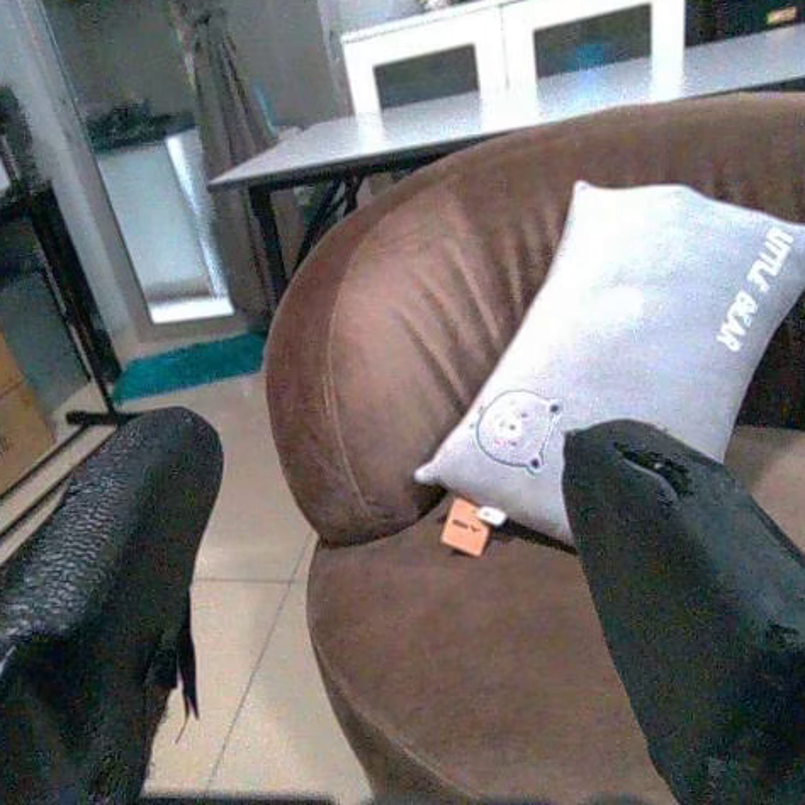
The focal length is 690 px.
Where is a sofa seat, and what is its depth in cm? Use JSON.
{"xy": [472, 678], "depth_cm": 59.8}
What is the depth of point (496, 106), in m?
1.26
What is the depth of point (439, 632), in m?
0.65
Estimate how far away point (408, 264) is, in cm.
82.5
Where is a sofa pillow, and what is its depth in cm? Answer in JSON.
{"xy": [668, 291], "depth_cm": 67.3}
